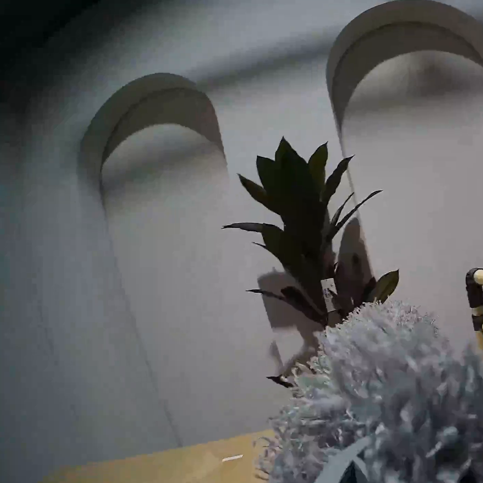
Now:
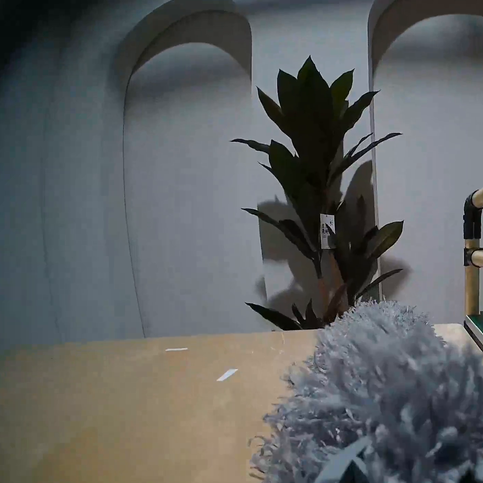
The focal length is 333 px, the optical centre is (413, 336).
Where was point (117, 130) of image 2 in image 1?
[99, 223]
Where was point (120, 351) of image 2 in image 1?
[176, 465]
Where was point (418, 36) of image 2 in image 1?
[376, 82]
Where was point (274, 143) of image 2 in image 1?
[265, 225]
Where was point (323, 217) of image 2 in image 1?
[324, 282]
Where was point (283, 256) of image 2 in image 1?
[290, 323]
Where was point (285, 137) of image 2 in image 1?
[273, 214]
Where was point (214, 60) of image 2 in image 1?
[183, 139]
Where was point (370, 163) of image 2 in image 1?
[356, 220]
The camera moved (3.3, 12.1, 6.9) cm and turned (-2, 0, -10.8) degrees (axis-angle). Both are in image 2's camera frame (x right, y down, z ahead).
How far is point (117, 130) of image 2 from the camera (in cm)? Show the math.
Match in image 1: (99, 223)
Lens distortion: too large to triangulate
Estimated depth: about 130.1 cm
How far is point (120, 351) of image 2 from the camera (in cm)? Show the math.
Match in image 1: (176, 465)
Lens distortion: too large to triangulate
Estimated depth: about 57.8 cm
